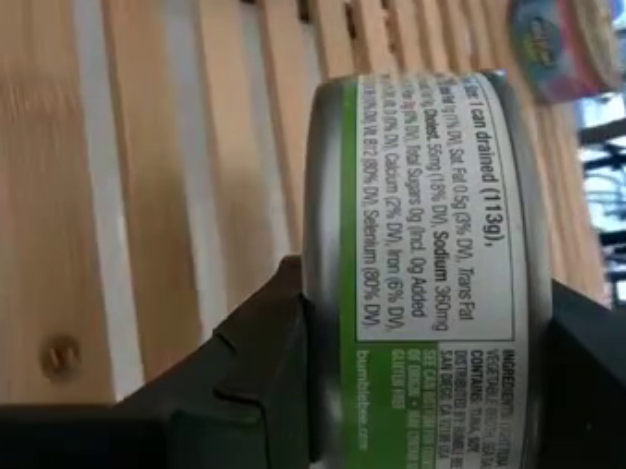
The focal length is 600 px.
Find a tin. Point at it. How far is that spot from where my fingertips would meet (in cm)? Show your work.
Where the fingertips would meet: at (405, 289), depth ~ 11.0 cm
Tin: at (425, 235), depth ~ 8.0 cm
Ahead = object depth - fingertip depth = 8.0 - 11.0 = -3.0 cm
Right of the fingertips ~ 0.0 cm
Down from the fingertips ~ -1.2 cm
Total distance = sqrt(ahead**2 + right**2 + down**2) = sqrt((-3.0)**2 + 0.0**2 + (-1.2)**2) = 3.2 cm
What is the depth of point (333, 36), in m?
0.210
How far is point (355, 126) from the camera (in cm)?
8.9
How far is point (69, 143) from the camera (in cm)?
11.5
